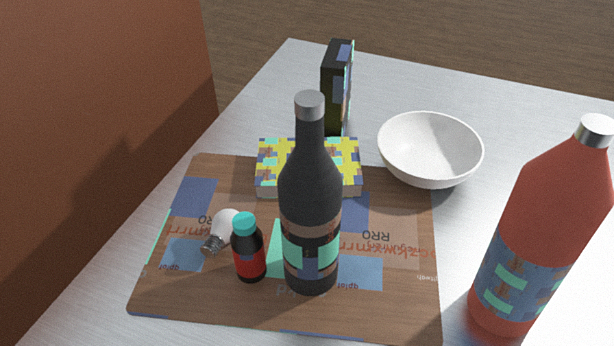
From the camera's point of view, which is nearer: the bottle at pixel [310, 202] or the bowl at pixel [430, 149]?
bottle
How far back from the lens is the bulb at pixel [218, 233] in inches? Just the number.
26.4
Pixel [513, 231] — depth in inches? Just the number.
19.3
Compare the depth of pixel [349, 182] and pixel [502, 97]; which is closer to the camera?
pixel [349, 182]
